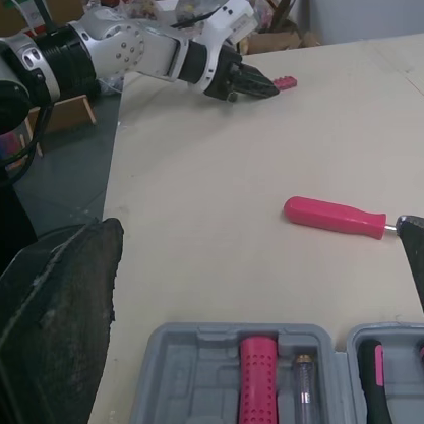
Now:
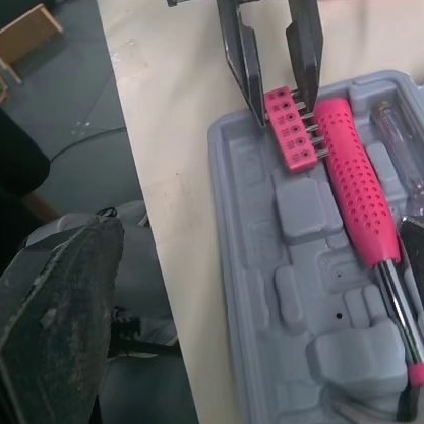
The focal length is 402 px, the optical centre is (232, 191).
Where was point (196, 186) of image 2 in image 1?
[130, 374]
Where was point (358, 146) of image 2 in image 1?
[270, 395]
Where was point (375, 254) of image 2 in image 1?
out of view
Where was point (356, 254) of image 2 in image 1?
out of view
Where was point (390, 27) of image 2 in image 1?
[340, 270]
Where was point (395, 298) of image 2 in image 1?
out of view
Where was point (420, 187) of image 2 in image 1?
out of view
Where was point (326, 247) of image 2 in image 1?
out of view
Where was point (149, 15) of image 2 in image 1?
[152, 185]
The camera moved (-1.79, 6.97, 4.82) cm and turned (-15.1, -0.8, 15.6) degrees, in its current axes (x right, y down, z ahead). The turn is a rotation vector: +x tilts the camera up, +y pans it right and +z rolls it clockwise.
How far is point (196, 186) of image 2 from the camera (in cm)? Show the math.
Match in image 1: (130, 374)
Lens distortion: small
With the camera's turn undone = (130, 374) rotated by (15.1, 0.8, -15.6) degrees = (179, 276)
Shift in y = 276 − 186 = 90 px
Pixels from centre = 276 − 191 = 85 px
Depth = (focal length × move down − pixels from centre × move ahead) ÷ shift = (402 × 6.97 − 85 × 4.82) ÷ 90 = (2801.94 − 409.7) ÷ 90 = 2392.24 ÷ 90 = 26.6 cm
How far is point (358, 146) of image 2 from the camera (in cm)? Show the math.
Match in image 1: (270, 395)
Lens distortion: small
With the camera's turn undone = (270, 395) rotated by (15.1, 0.8, -15.6) degrees = (308, 260)
Shift in y = 260 − 146 = 114 px
Pixels from centre = 260 − 191 = 69 px
Depth = (focal length × move down − pixels from centre × move ahead) ÷ shift = (402 × 6.97 − 69 × 4.82) ÷ 114 = (2801.94 − 332.58) ÷ 114 = 2469.36 ÷ 114 = 21.7 cm
